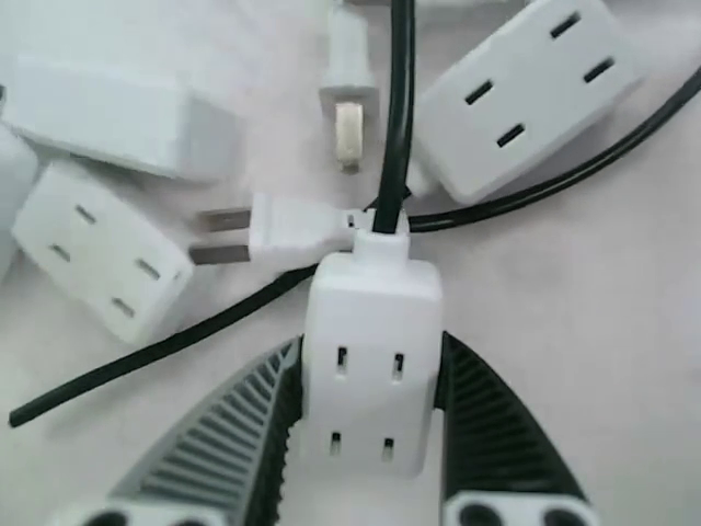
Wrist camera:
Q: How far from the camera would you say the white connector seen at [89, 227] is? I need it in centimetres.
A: 12.5 centimetres.
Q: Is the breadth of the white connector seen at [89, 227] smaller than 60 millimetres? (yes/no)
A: Yes.
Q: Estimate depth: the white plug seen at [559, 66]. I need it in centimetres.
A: 10.7 centimetres.
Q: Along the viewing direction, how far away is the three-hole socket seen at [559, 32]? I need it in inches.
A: 4.2 inches.
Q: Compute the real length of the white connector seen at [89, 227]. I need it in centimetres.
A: 4.9 centimetres.
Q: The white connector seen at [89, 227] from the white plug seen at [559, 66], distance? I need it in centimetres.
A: 11.7 centimetres.
